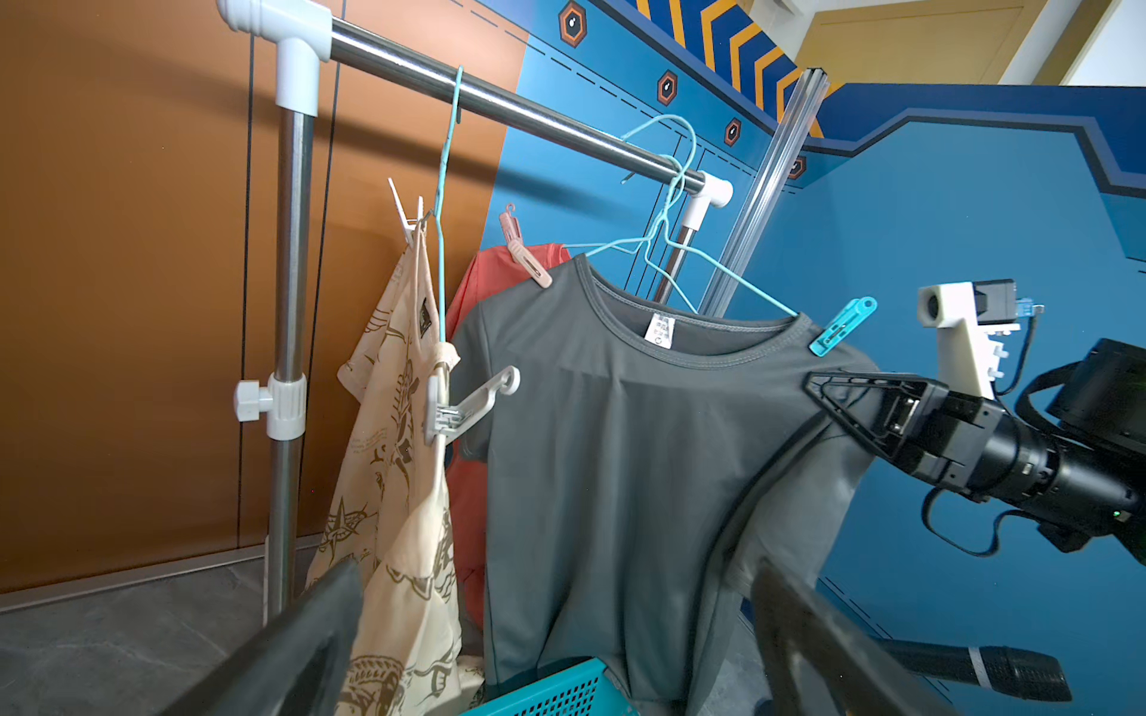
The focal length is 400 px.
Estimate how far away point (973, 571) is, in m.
0.59
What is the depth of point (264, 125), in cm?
41.9
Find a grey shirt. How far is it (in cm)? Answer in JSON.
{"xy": [634, 446], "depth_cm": 39.9}
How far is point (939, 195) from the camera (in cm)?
63.2
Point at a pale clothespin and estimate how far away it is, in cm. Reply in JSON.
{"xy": [515, 242], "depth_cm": 49.1}
